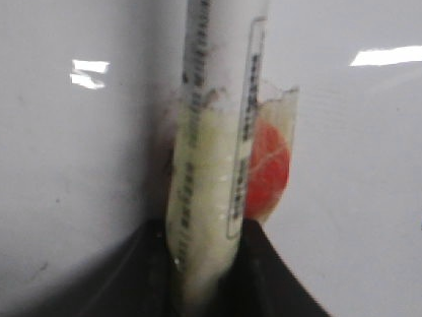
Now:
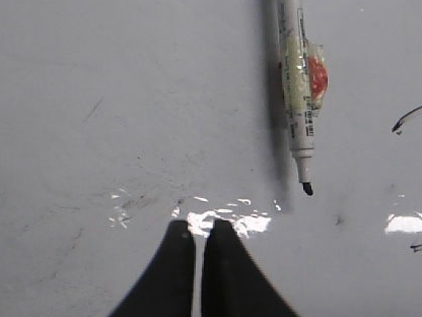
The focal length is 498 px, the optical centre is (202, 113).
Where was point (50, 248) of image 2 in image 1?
out of view
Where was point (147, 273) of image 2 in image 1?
on the gripper
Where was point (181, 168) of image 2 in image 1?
out of view
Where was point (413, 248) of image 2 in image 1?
out of view
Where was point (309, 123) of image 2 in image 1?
out of view
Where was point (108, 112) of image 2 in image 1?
out of view
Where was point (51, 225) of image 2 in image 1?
out of view
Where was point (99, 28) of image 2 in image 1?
out of view
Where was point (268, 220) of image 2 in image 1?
out of view
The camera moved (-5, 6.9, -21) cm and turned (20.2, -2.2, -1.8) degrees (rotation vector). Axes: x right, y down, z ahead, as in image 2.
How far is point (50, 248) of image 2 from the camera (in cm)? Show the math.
In image 1: out of view, so can't triangulate
Estimated depth ≈ 26.0 cm
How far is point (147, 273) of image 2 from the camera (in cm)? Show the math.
In image 1: it moves with the camera, so can't triangulate
Estimated depth ≈ 8.7 cm
